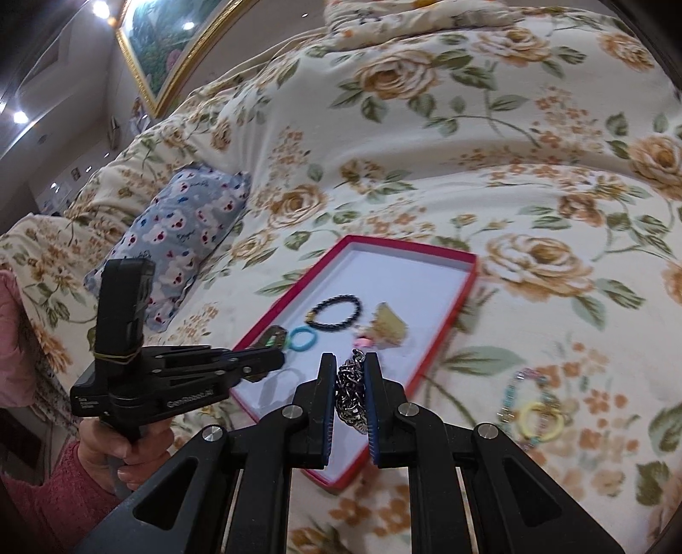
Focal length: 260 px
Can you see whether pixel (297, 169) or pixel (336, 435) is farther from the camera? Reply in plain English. Pixel (297, 169) is farther.
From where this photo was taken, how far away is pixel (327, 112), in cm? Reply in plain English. The depth is 48.8cm.
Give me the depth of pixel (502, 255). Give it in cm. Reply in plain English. The camera is 28.5cm from pixel (502, 255).
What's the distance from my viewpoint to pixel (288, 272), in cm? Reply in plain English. Estimated at 45.2cm.
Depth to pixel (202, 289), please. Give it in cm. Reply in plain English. 60.7cm from the camera.
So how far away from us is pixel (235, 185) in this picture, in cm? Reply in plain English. Roughly 73.8cm from the viewpoint.
